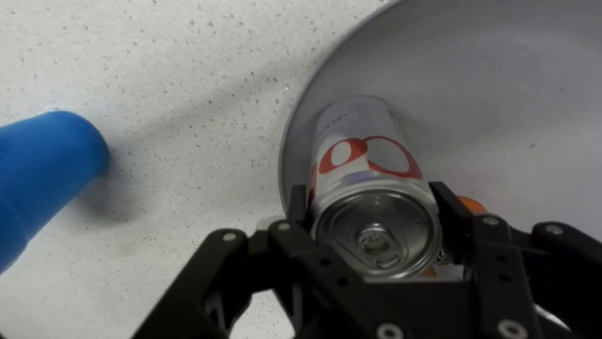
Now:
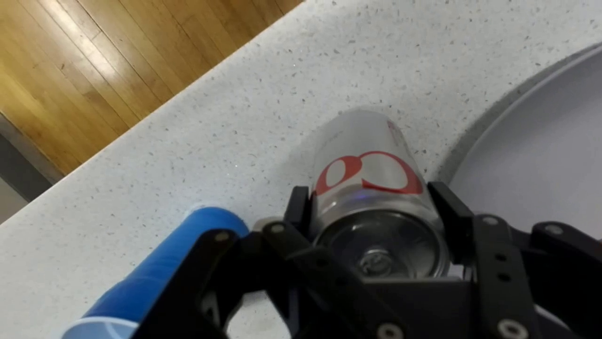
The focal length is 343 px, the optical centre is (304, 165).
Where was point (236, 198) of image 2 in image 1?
[91, 105]
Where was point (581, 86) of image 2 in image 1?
[415, 29]
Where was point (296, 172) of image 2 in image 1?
[150, 83]
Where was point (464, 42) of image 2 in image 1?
out of view
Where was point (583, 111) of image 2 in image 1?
[419, 58]
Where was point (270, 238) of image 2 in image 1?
on the gripper
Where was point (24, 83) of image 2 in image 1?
out of view
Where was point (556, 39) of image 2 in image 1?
out of view
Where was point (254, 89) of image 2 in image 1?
out of view
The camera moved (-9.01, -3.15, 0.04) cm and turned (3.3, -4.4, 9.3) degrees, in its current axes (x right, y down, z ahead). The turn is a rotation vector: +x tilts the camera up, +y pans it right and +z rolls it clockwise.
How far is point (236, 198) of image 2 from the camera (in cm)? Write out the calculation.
Match in image 1: (91, 105)
Lens distortion: small
Corrected for the turn = (91, 105) rotated by (-3.3, 4.4, -9.3) degrees = (122, 159)
Parallax in x = 122 - 236 = -114 px
Pixels from centre = 122 - 304 = -182 px
Depth = (focal length × move right - pixels from centre × move ahead) / parallax = (343 × (-9.01) - (-182) × 0.04) / (-114) = (-3090.43 - (-7.28)) / (-114) = -3083.15 / (-114) = 27.0 cm
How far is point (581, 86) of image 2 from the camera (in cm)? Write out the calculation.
Match in image 1: (415, 29)
Lens distortion: small
Corrected for the turn = (415, 29) rotated by (-3.3, 4.4, -9.3) degrees = (420, 30)
Parallax in x = 420 - 581 = -161 px
Pixels from centre = 420 - 304 = 116 px
Depth = (focal length × move right - pixels from centre × move ahead) / parallax = (343 × (-9.01) - 116 × 0.04) / (-161) = (-3090.43 - 4.64) / (-161) = -3095.07 / (-161) = 19.2 cm
